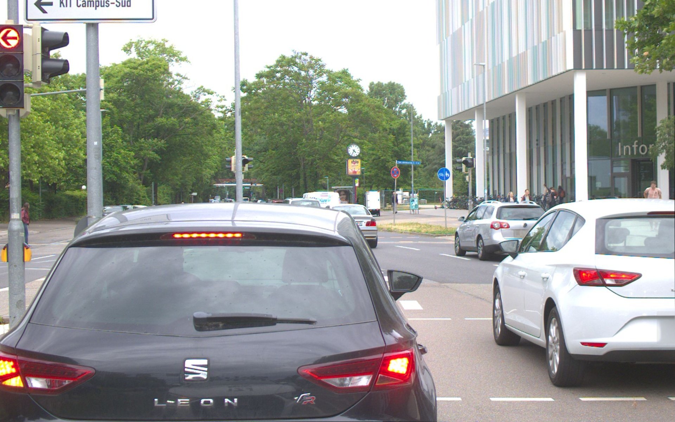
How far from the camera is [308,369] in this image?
406 cm

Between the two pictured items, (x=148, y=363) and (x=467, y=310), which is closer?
(x=148, y=363)

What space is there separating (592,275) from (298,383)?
4959 mm

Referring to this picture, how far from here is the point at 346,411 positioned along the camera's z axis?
161 inches

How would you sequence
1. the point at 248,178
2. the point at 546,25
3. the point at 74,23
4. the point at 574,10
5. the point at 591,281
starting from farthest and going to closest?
the point at 546,25
the point at 574,10
the point at 248,178
the point at 74,23
the point at 591,281

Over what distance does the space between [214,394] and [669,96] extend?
73514 millimetres

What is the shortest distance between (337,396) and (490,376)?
5961mm

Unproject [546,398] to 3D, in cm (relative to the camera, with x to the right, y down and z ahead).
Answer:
(157, 142, 899)

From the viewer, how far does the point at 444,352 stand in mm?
11614

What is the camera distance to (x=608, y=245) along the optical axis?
867 centimetres

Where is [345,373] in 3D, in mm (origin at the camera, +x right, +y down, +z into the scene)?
(37, 572, 4171)

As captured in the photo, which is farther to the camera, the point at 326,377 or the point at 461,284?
the point at 461,284

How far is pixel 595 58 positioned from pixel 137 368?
6417 cm

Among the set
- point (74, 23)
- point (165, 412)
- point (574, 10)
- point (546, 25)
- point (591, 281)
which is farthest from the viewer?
point (546, 25)

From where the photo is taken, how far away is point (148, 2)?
52.4 feet

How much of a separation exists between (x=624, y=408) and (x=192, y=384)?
5.27 m

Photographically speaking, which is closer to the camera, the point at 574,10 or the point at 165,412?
the point at 165,412

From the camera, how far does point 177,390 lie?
403cm

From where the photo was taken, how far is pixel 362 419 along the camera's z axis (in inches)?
164

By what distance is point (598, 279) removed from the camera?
333 inches

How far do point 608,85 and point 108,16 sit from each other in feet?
214

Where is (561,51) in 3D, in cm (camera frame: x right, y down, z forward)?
(1307, -888, 6947)

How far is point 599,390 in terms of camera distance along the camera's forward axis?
837cm
